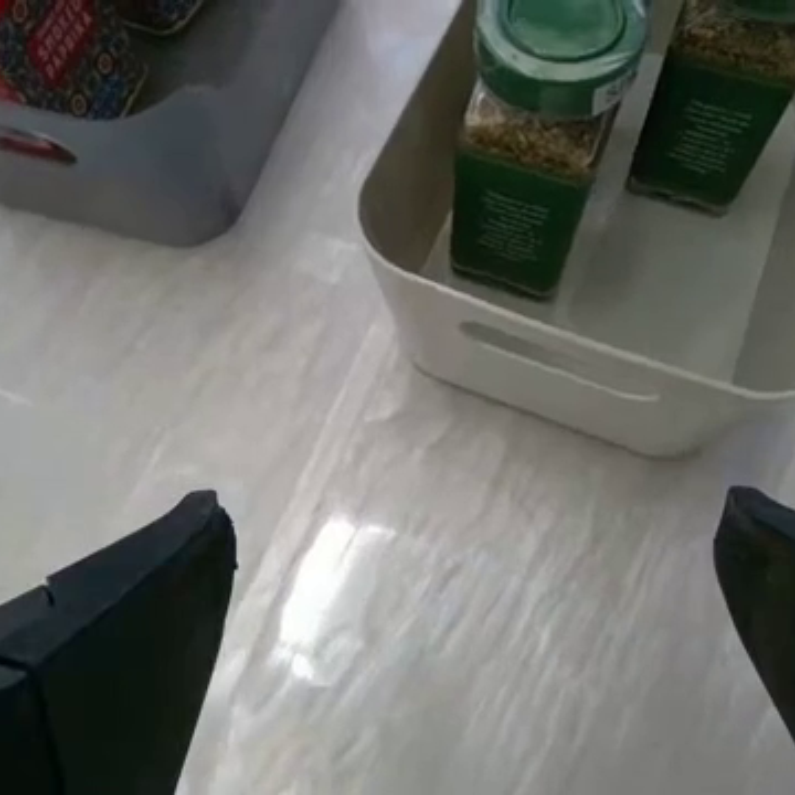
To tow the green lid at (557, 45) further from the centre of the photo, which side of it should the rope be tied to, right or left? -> Right
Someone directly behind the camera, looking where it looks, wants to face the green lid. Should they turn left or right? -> Right
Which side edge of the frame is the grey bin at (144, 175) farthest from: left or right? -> Right
